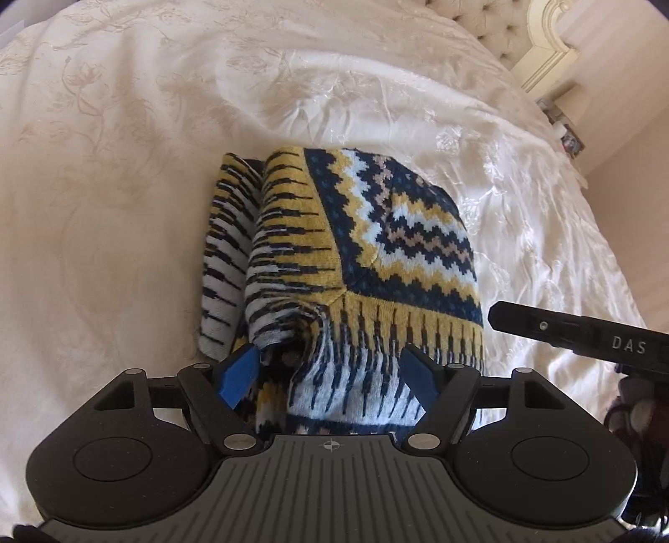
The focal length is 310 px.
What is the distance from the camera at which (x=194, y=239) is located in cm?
19.5

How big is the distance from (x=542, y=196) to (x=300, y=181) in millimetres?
654

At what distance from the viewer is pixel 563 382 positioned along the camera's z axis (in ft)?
1.075

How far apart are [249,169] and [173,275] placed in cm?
8.8

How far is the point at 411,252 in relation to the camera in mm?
224

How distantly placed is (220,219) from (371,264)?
10.0 centimetres

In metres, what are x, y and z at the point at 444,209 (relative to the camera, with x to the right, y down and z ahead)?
(0.103, -0.062, 0.262)

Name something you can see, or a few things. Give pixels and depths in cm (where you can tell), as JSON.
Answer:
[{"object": "knitted sweater", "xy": [376, 233], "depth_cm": 21.4}, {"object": "tufted headboard", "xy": [494, 21]}, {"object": "cream bedspread", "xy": [125, 188], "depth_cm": 18.7}]

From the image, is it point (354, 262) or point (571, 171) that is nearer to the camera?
point (354, 262)

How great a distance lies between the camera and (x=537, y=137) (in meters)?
0.764

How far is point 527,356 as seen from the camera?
31.6 centimetres

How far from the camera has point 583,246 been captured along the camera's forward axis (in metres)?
0.580

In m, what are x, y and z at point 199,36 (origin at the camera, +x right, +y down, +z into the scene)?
(-0.186, -0.344, 0.312)

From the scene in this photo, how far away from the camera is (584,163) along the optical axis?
1458mm

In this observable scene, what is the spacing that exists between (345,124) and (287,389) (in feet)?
0.940

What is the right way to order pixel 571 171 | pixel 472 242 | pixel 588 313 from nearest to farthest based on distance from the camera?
1. pixel 472 242
2. pixel 588 313
3. pixel 571 171

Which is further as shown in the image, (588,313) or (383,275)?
(588,313)

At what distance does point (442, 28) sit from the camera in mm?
820
